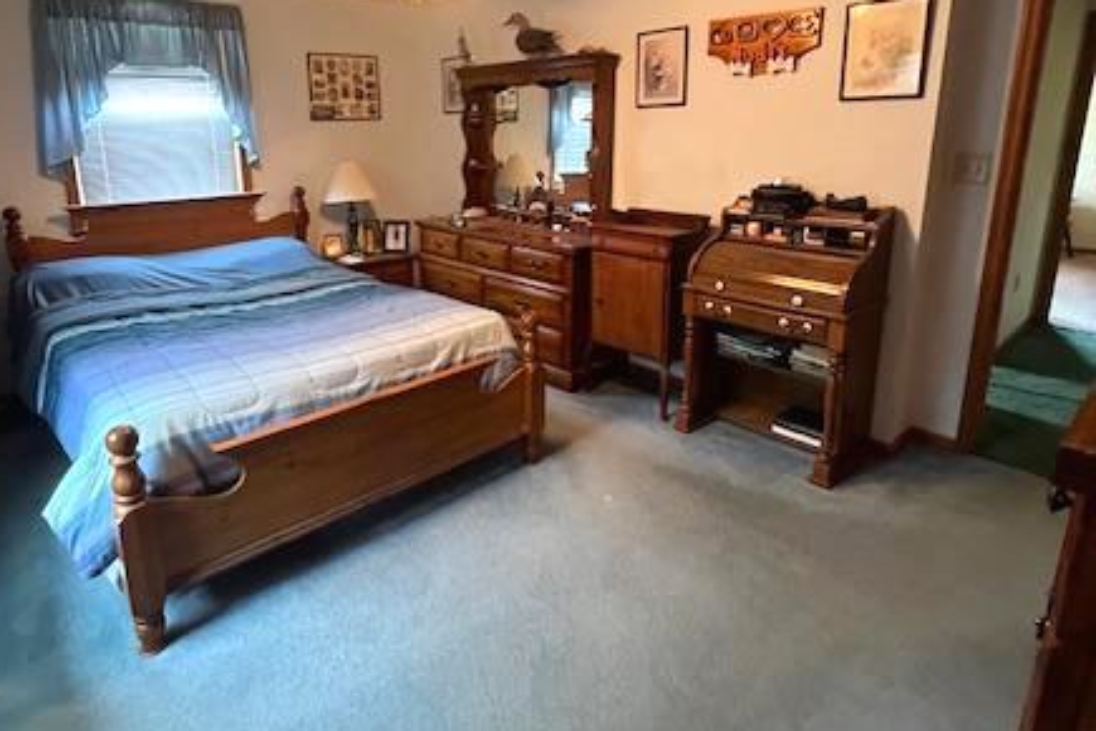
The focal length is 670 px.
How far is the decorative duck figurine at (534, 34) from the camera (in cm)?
401.6
